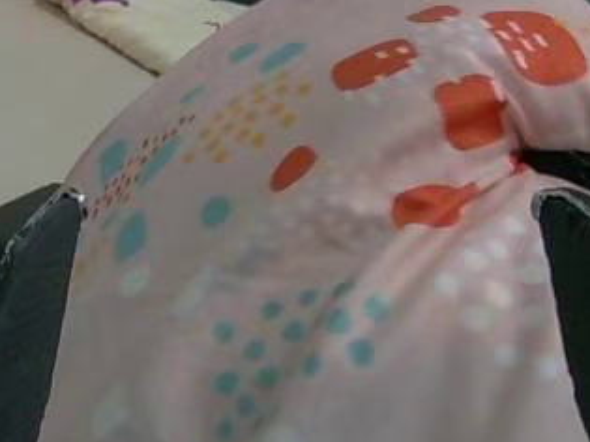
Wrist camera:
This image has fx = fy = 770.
I want to know how far the point at (572, 368) is from the camera. (in cm) Roughly is fine.
10 cm.
Compute the depth of the point at (206, 165) in camera coordinates. (in cm) Roughly is fine.
28 cm.
Q: distance between the point at (302, 133) and the point at (572, 368) (cm)? Roughly is fine.
17 cm.
How far off is the point at (328, 377) from whoever took this picture (cm)? Roughly is fine.
19 cm.
From the camera, how far is the point at (201, 300) (cm)? Roughly is fine.
23 cm.
For the point at (197, 10) and the point at (296, 285), whose distance to the camera is larger?
The point at (197, 10).
